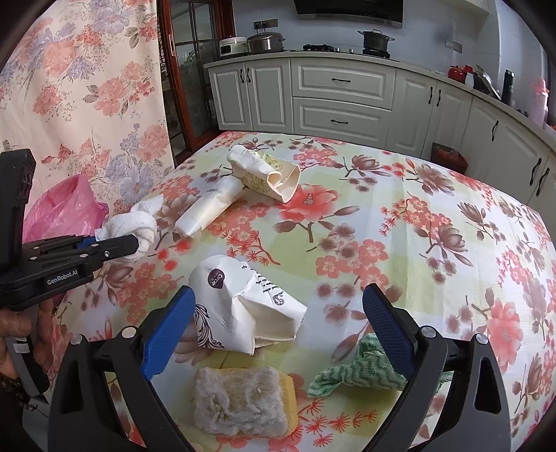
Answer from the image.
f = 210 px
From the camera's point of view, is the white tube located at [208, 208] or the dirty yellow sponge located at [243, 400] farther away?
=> white tube
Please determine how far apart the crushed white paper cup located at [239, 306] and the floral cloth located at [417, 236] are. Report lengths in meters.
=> 0.201
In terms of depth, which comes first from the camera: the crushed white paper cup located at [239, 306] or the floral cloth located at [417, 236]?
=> crushed white paper cup
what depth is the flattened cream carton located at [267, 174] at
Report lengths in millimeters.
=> 222
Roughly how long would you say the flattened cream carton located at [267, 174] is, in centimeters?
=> 9.6
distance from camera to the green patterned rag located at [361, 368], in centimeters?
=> 10.6
